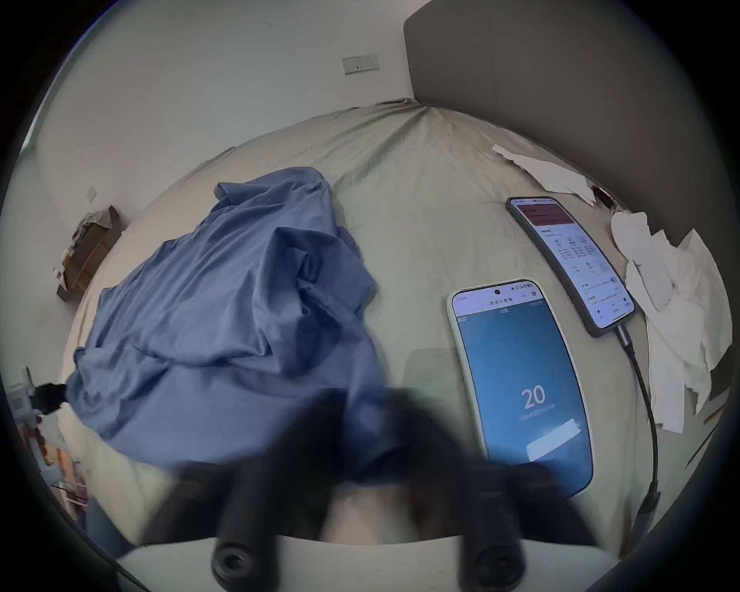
What distance separates the pale-cased phone from the camera, in millimetres? Number only. Don't guess: give "skip" if it isn't shown.
95

Which is more close to camera, the point at (249, 445) or the point at (331, 164)?
point at (249, 445)

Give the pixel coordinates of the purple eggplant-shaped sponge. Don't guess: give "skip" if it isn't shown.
skip

